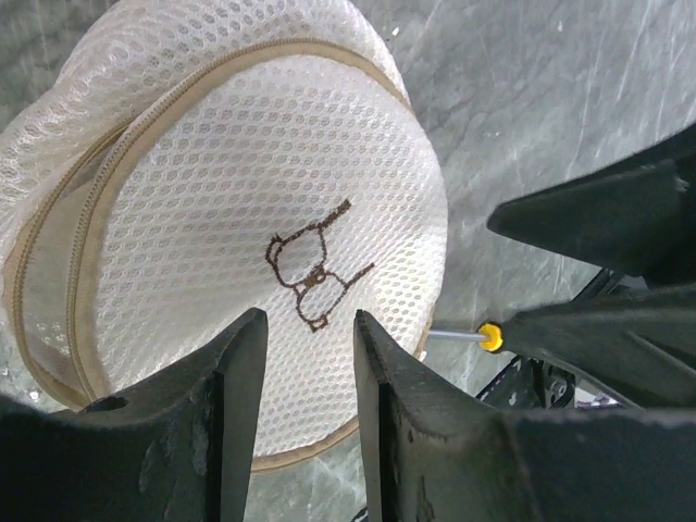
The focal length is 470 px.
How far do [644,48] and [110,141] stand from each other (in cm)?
39.1

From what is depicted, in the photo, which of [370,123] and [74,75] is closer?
[74,75]

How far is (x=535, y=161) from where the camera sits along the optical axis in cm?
30.9

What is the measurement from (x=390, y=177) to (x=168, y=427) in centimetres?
14.1

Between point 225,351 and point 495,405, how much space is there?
0.308m

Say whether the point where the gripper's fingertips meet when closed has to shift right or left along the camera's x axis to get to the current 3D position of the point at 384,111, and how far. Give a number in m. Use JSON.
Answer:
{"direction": "right", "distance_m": 0.025}

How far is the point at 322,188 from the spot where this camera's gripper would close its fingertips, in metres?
0.047

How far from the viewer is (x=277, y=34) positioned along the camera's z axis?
0.488 ft

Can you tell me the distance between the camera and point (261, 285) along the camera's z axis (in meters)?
0.165

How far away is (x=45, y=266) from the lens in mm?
116

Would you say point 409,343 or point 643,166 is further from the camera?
point 409,343

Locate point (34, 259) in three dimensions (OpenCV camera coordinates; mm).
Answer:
(-79, 0, 114)

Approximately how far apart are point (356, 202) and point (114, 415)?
4.97 inches

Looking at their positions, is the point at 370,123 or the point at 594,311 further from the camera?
the point at 370,123

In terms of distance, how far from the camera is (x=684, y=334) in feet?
0.462

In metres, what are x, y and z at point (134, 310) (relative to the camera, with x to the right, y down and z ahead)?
(-0.063, 0.015, 0.135)

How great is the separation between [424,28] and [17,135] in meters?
0.181

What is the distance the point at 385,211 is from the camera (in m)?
0.189

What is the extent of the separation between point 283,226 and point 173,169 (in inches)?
1.76

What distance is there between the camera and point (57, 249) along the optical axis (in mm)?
117

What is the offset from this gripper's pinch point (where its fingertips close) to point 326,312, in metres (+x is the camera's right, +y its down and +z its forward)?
(0.003, 0.003, 0.048)

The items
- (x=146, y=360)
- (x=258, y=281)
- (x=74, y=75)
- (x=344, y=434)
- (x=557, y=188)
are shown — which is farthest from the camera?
(x=344, y=434)

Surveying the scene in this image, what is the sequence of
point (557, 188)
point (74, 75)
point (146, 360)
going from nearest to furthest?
1. point (74, 75)
2. point (146, 360)
3. point (557, 188)

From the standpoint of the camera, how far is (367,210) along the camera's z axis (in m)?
0.183

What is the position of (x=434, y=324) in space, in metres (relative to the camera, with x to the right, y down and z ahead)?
(0.053, 0.039, 0.290)

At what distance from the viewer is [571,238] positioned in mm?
202

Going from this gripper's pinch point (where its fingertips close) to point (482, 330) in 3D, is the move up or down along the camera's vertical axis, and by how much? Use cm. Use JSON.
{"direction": "down", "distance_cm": 2.8}
